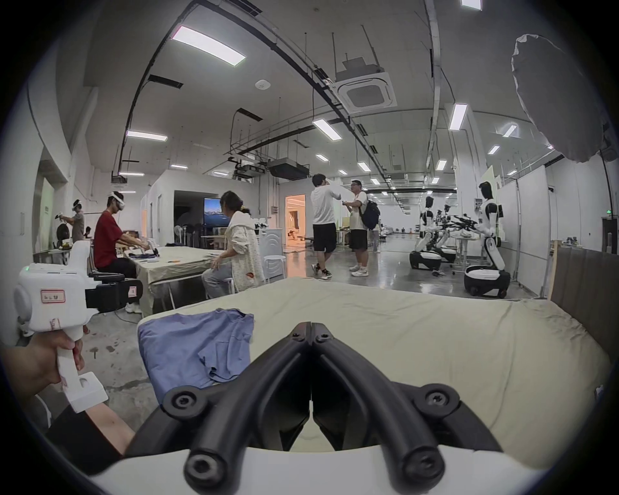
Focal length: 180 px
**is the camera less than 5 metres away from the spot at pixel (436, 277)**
Yes.

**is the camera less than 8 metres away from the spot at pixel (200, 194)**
Yes.

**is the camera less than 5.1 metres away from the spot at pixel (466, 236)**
Yes.

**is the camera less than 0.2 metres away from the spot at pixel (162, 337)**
No.

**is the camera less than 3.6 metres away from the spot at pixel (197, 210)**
No.

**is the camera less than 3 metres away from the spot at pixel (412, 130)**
No.

